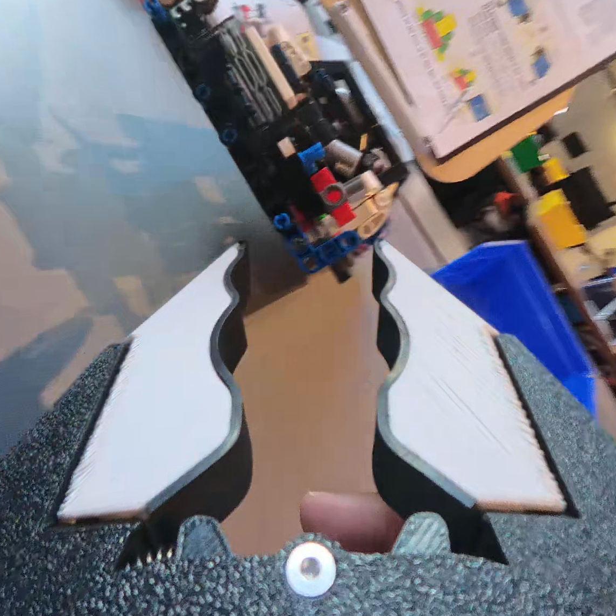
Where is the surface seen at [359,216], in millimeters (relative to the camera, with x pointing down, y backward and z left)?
(-37, -173, -21)

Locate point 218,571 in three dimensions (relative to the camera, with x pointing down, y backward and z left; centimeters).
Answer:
(3.1, -5.3, 1.1)

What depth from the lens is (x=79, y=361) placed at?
0.186m

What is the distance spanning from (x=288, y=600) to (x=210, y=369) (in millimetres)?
45

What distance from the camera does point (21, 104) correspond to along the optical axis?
8.46 inches

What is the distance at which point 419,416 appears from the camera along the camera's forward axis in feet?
0.252

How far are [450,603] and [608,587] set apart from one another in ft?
0.072

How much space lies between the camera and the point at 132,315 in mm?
214

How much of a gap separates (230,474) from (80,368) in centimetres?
14.0

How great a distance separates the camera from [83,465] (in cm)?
6.9

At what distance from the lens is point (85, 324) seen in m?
0.195

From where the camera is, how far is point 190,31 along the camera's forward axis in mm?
142

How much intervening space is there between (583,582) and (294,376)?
23.6 cm

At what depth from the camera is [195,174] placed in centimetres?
29.5

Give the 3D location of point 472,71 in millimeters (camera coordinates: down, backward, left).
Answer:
(-310, -551, -213)

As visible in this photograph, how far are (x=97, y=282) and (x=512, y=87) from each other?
584mm

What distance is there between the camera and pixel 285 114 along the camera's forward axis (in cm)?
13.9
